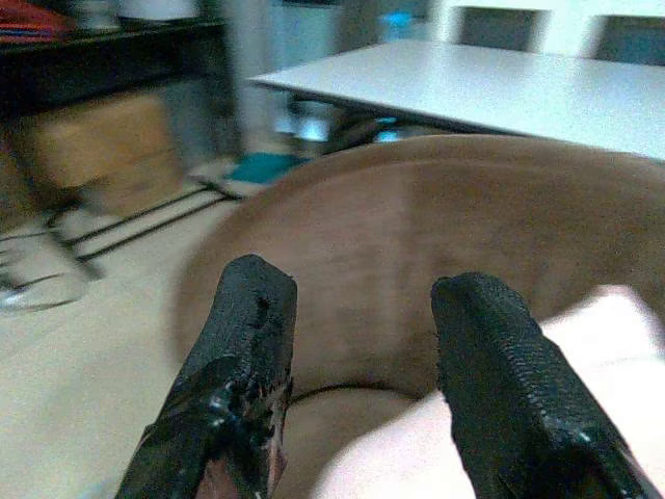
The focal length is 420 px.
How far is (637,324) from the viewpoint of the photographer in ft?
1.096

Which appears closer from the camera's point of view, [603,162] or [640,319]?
[640,319]

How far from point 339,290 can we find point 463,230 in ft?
0.553

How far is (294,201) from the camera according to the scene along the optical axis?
0.526 meters

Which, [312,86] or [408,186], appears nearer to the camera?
[408,186]

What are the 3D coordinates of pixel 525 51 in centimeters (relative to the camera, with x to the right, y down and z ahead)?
(48.9, -49.5, 106.5)

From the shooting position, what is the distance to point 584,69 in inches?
33.66

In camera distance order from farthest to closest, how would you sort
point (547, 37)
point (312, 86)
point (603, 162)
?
point (547, 37) → point (312, 86) → point (603, 162)

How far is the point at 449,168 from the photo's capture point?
0.510m

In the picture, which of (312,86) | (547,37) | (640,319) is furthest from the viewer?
(547,37)

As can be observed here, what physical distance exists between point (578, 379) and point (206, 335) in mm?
59

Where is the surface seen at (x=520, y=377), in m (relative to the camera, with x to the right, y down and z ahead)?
(0.028, 0.020, 0.063)

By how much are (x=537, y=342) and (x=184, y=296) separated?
1.572 ft

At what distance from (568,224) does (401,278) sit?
0.196 m

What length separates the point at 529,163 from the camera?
1.615 feet

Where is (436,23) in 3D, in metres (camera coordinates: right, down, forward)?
(0.284, -0.609, 1.145)

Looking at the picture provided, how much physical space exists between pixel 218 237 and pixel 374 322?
0.226 metres

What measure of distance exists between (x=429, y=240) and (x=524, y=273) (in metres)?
0.112

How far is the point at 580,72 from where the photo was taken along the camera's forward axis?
828mm

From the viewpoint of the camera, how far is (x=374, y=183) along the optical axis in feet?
1.728

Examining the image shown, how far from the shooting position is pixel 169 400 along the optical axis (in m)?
0.064

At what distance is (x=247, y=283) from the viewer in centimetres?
8.2
